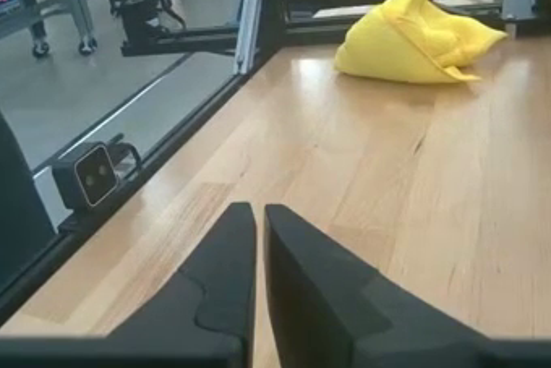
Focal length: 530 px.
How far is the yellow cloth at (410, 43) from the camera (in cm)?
55.8
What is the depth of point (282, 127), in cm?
54.8
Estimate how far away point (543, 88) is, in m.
0.50
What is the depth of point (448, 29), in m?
0.59
